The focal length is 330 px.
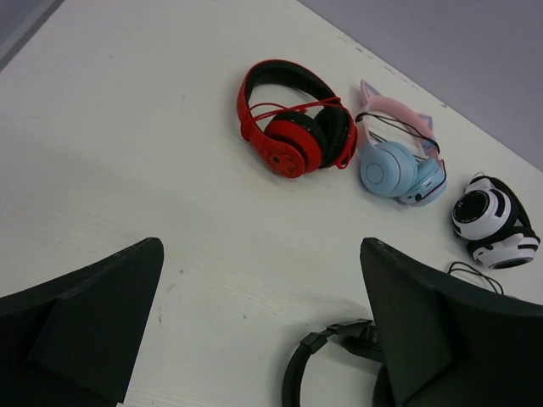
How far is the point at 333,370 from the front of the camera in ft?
1.395

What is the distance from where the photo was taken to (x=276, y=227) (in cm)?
44.9

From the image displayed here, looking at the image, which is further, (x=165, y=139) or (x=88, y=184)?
(x=165, y=139)

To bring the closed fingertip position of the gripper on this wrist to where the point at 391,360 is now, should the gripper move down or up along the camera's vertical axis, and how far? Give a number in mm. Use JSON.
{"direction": "down", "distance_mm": 36}

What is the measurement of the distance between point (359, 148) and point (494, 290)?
37.1 cm

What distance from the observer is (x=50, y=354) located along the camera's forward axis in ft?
0.249

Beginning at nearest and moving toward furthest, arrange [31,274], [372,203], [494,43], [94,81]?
[31,274], [94,81], [372,203], [494,43]

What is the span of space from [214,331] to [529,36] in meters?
0.676

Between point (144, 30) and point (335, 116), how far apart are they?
0.286 meters

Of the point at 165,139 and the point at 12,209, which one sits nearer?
the point at 12,209

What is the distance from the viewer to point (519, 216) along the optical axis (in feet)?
1.889

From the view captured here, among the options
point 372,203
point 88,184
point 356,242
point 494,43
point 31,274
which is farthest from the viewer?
point 494,43

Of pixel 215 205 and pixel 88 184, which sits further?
pixel 215 205

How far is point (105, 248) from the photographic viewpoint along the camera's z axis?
0.355 meters

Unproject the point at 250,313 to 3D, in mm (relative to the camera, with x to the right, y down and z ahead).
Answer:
(-28, 128, 401)

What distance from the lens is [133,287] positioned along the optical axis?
0.121m

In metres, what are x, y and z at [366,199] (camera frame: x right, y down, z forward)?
(0.149, -0.013, 0.532)

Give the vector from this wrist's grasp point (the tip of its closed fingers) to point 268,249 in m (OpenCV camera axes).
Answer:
(-0.001, 0.039, 0.285)

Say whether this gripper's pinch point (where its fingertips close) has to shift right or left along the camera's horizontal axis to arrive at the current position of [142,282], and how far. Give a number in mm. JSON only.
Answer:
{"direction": "left", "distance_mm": 45}

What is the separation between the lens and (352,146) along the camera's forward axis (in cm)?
45.3

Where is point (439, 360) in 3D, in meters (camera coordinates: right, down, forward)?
(0.041, 0.038, 0.081)

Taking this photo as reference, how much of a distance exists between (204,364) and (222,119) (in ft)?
1.019

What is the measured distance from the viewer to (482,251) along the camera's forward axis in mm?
554

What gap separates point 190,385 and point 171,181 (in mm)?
231

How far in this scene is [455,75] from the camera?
2.115 feet

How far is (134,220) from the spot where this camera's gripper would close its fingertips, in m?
0.273
